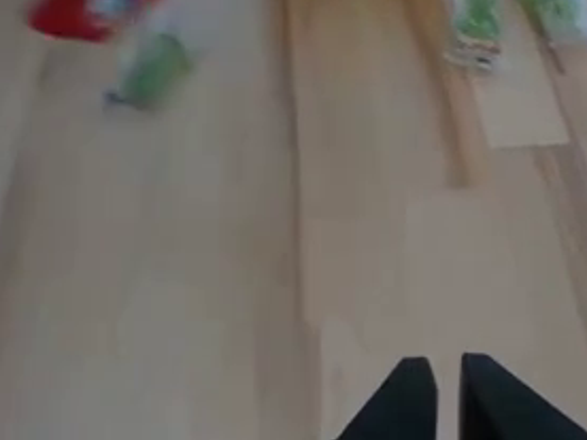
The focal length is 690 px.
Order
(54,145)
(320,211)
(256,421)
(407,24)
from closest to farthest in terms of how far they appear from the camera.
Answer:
1. (256,421)
2. (320,211)
3. (54,145)
4. (407,24)

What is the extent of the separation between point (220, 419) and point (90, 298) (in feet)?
0.265

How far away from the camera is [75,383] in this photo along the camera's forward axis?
0.892ft

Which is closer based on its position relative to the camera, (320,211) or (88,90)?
(320,211)

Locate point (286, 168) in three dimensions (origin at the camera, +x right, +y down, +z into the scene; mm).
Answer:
(-3, -24, 336)

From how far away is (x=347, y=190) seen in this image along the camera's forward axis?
324 mm

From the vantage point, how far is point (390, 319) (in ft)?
0.913

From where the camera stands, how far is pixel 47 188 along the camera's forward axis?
0.340 metres

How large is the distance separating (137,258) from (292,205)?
0.073 m

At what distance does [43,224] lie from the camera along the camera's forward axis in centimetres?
32.5

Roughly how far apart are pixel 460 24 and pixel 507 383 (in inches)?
13.55

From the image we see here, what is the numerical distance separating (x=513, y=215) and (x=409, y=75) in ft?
0.351

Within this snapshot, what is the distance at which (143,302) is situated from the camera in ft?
0.963

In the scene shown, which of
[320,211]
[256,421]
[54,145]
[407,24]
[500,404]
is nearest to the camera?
[500,404]

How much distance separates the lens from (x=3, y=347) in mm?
285

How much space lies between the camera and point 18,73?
1.299 ft

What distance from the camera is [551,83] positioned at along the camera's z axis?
36.2 cm

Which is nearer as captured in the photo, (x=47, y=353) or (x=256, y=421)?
(x=256, y=421)

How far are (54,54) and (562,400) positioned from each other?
32.2 centimetres

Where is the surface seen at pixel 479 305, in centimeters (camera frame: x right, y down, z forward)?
(7.7, 3.5, 27.9)

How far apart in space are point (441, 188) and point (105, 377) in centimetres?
16.8

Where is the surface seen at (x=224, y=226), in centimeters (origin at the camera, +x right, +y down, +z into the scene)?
(-3.0, 0.3, 31.6)

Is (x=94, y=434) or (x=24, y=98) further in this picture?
(x=24, y=98)
